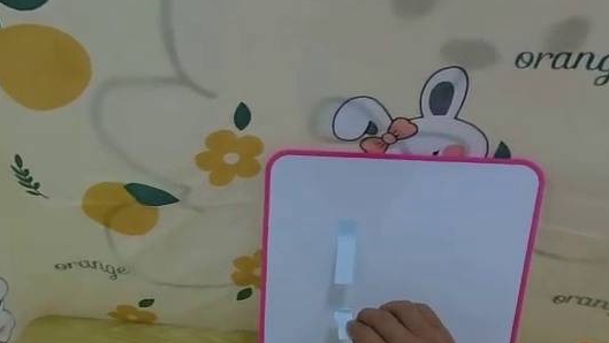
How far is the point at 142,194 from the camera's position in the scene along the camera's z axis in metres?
0.597

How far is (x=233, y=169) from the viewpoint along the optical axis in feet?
1.916

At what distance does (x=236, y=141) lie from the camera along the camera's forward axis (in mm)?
560

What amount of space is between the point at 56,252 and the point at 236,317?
256 mm

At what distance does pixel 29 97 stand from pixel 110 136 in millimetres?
80

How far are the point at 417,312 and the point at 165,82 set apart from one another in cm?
31.9

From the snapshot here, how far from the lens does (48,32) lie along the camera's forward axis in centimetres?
46.0

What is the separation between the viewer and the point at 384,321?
0.476 metres

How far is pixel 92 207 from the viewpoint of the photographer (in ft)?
1.989

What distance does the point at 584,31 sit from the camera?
474mm

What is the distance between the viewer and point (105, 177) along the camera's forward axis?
57.7cm

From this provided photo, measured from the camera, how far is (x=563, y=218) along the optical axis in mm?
589

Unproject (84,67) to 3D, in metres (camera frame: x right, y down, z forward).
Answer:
(-0.188, -0.096, 0.486)

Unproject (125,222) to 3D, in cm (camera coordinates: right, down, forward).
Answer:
(-20.6, 6.5, 62.5)

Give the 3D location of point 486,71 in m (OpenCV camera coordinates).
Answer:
(0.156, -0.092, 0.506)
